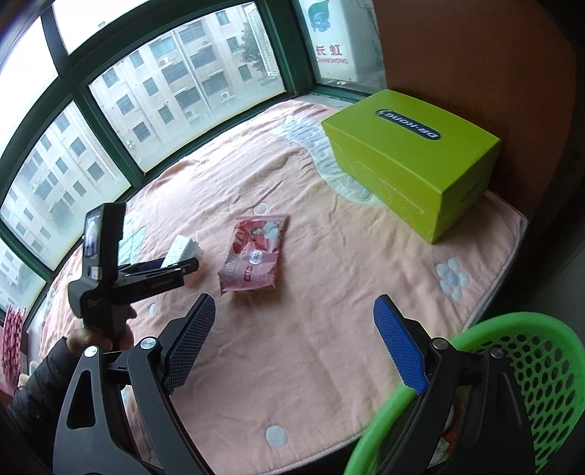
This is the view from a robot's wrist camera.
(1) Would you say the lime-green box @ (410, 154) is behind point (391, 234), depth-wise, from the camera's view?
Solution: No
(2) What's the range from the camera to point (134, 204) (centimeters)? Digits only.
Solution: 52.1
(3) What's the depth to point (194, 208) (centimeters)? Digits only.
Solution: 40.2
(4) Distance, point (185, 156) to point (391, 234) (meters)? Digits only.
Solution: 0.592
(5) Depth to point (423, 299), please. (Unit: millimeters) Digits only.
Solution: 191
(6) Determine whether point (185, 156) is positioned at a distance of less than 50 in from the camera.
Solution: Yes
